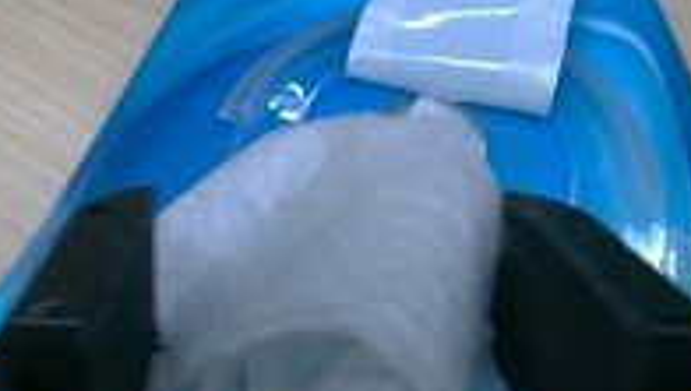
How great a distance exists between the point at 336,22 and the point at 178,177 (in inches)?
1.80

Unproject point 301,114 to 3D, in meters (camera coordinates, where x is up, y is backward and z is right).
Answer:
(0.015, -0.143, -0.009)

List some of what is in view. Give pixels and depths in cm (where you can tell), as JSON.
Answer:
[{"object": "blue wipe pack", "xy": [209, 103], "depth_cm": 14.5}, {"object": "white wipe", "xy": [333, 244]}]

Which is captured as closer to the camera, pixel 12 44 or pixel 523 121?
pixel 523 121

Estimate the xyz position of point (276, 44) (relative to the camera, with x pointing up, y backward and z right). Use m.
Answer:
(0.030, -0.151, -0.014)

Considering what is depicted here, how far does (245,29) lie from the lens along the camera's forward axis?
15.4cm

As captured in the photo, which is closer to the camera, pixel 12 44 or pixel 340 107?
pixel 340 107

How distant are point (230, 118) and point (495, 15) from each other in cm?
5.2

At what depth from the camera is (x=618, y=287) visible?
7.7 cm

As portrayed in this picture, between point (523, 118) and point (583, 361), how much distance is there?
0.074 m

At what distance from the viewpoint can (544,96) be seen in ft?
0.465

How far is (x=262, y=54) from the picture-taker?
5.92 inches

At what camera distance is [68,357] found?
0.208ft

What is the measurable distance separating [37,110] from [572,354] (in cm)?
18.0

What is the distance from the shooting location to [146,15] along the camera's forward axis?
0.245m

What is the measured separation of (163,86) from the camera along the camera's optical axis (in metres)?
0.151

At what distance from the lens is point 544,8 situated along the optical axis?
0.146 m
